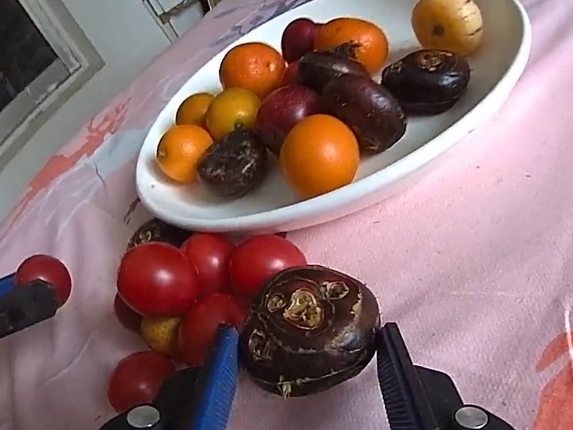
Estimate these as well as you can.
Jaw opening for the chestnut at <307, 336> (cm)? 3.8 cm.
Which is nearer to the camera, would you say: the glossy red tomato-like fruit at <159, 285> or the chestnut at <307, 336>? The chestnut.
